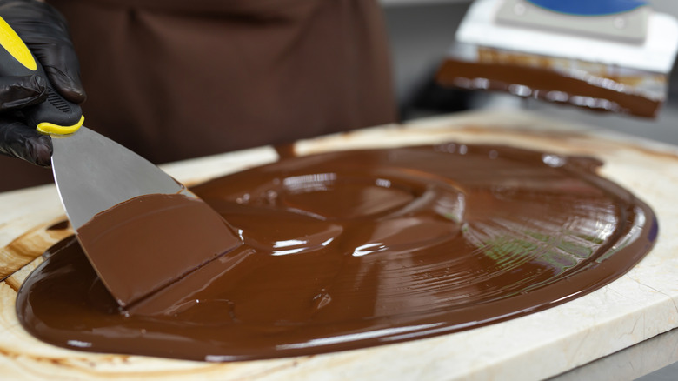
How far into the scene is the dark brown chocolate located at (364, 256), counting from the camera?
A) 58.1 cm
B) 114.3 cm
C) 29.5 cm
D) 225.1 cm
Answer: A
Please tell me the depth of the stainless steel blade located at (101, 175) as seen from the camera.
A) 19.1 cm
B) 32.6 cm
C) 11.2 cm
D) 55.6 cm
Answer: D
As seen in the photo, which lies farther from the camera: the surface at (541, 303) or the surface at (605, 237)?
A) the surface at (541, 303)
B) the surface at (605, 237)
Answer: B
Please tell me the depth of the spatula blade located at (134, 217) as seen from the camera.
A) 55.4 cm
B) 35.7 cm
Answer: A
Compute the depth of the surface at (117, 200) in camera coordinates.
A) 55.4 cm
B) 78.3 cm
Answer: A
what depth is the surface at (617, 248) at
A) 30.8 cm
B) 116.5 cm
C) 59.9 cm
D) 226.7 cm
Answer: C
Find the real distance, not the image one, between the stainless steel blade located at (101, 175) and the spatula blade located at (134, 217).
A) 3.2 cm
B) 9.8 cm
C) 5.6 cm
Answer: A
